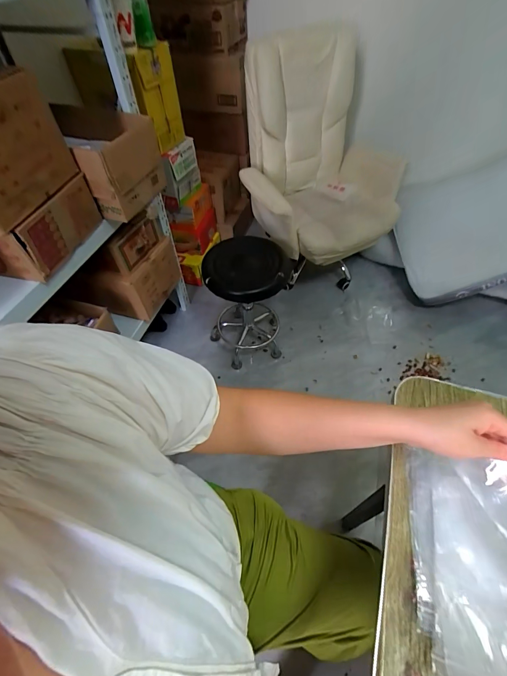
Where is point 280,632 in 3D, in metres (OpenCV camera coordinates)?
(0.043, 0.463, 0.489)

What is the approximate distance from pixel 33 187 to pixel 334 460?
122.3cm

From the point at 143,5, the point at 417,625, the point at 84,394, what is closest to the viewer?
the point at 84,394

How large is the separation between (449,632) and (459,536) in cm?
9.7

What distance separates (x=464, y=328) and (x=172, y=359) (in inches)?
62.01

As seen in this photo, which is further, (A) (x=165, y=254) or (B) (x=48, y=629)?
(A) (x=165, y=254)

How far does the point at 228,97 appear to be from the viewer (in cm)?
207.6

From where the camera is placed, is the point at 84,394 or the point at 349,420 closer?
the point at 84,394

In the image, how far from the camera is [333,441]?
15.25 inches

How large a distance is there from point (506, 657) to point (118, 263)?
1.254 m

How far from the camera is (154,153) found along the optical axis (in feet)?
3.272

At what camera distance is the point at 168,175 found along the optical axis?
151.0 cm

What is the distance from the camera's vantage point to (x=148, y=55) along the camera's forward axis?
1.435 m

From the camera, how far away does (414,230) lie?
4.634ft

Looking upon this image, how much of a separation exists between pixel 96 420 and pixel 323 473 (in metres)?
1.067

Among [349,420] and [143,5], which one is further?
[143,5]

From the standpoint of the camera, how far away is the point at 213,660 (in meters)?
0.230

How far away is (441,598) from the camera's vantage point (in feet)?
1.127

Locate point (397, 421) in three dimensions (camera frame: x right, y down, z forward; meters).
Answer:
(0.168, 0.096, 0.362)

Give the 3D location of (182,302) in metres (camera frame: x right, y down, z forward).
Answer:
(-0.395, -0.198, 1.737)

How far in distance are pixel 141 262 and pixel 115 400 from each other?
1091 millimetres

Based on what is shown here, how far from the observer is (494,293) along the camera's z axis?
150.5cm

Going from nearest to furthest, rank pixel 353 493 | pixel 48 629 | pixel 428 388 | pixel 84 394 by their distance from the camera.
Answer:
pixel 48 629, pixel 84 394, pixel 428 388, pixel 353 493
